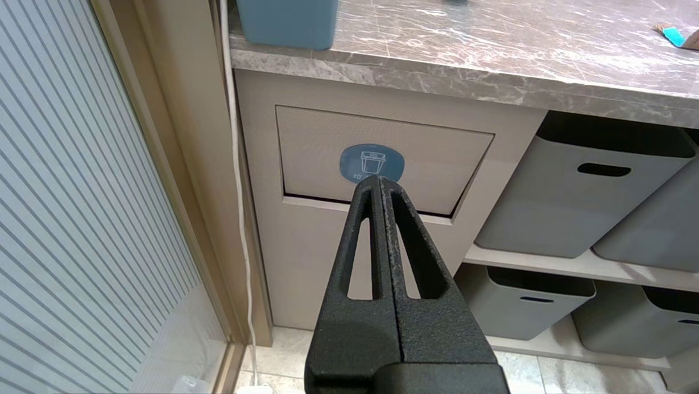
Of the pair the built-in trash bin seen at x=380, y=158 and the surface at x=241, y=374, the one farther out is the surface at x=241, y=374.
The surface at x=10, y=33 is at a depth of 266 millimeters.
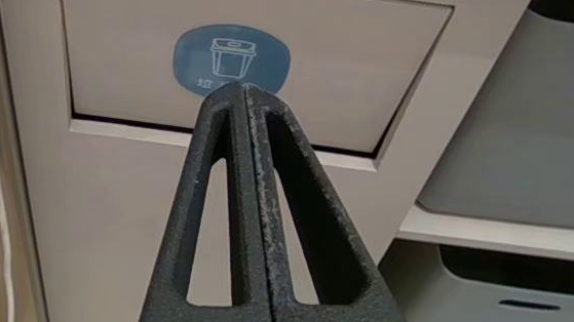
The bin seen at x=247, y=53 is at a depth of 578 millimeters.
